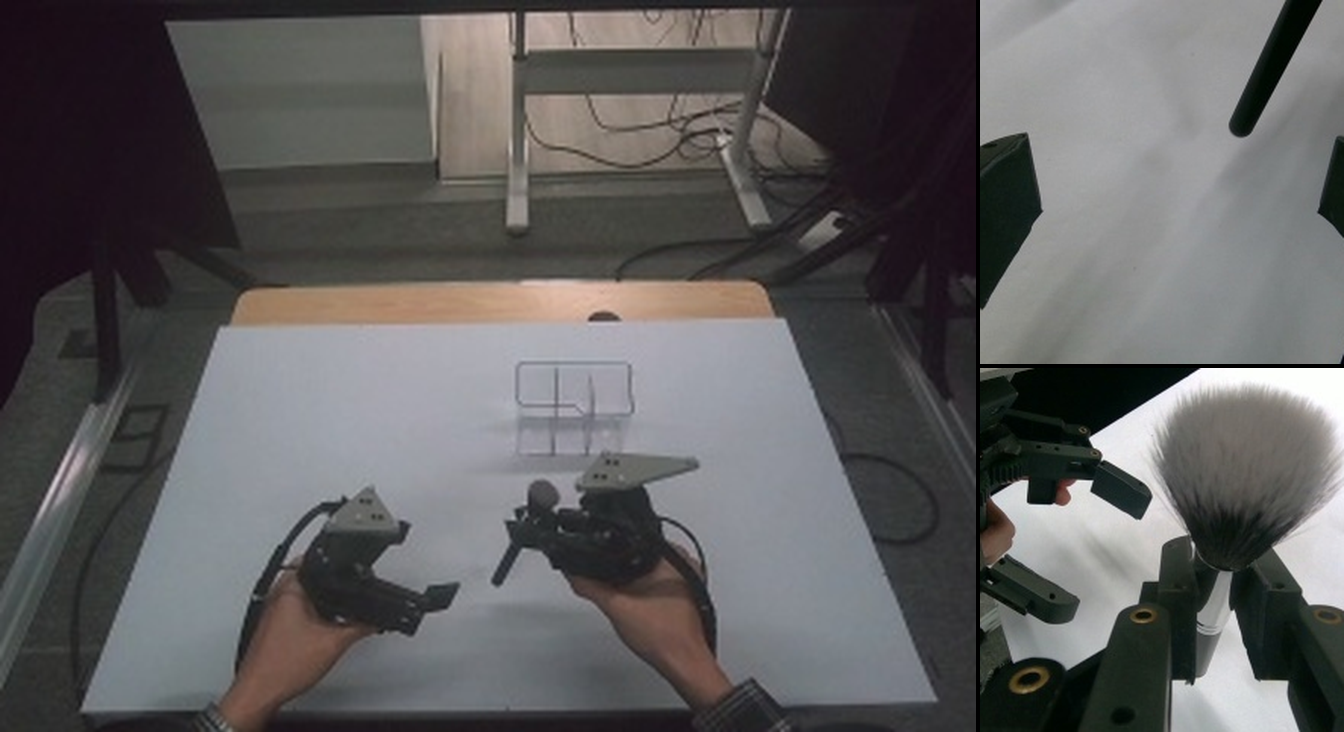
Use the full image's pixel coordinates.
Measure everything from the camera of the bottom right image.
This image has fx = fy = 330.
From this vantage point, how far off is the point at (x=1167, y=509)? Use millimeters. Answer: 323 mm from the camera.
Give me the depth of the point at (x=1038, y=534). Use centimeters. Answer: Roughly 37 cm from the viewpoint.
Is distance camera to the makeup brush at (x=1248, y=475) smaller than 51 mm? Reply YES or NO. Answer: NO
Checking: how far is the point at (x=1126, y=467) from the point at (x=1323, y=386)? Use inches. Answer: ~10 in
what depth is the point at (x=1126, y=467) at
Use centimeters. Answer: About 40 cm from the camera.
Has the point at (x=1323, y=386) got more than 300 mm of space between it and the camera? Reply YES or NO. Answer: YES
